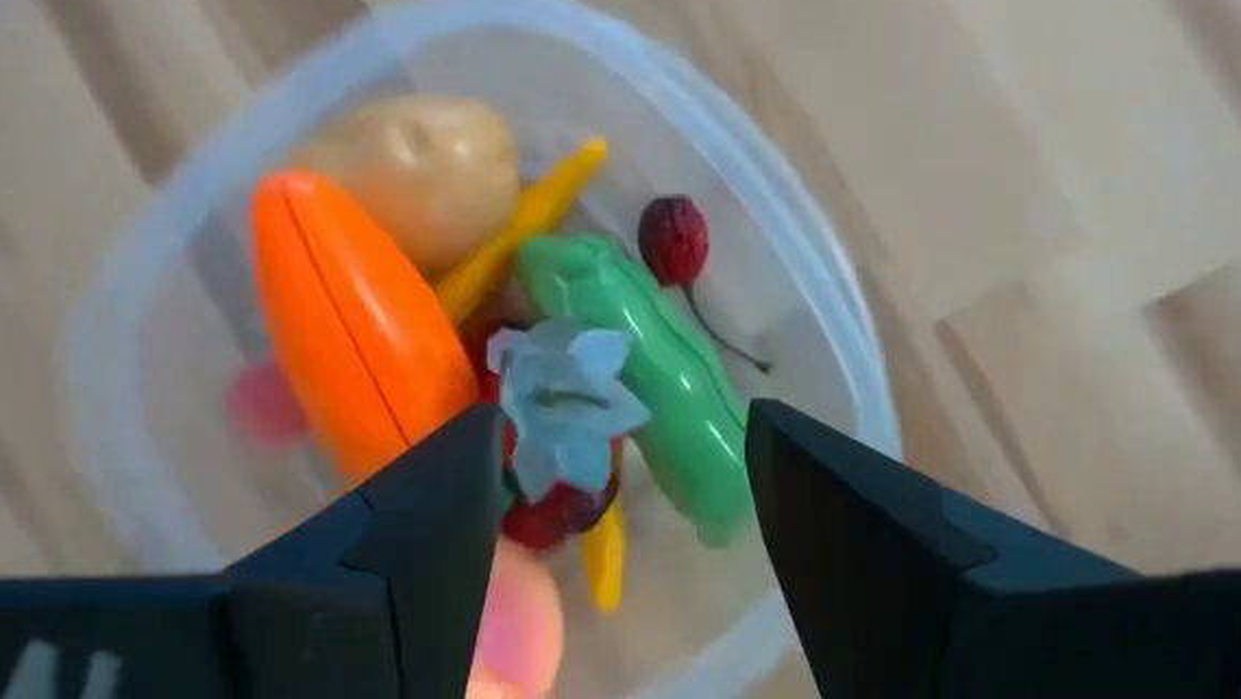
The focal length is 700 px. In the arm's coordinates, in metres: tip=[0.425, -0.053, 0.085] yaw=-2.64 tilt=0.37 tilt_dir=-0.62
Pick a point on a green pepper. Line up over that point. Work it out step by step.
Green pepper: at (652, 406)
Spot straight below the gripper: (648, 382)
Offset right in the picture ~ 0.001 m
Offset up in the picture ~ -0.006 m
Picture right, in the arm's axes = (cos(yaw), sin(yaw)) = (cos(-2.64), sin(-2.64)) = (-0.877, -0.481)
Picture up, in the arm's axes = (-sin(yaw), cos(yaw)) = (0.481, -0.877)
Move = offset right * picture right + offset up * picture up = 0.001 * (-0.877, -0.481) + (-0.006) * (0.481, -0.877) = (-0.004, 0.005) m
Target = tip + move = (0.425, -0.053) + (-0.004, 0.005) = (0.421, -0.048) m
Distance to move = sqrt((-0.004)**2 + 0.005**2) = 0.006 m
Already lined up (within 0.02 m)? 0.006 < 0.02, so yes
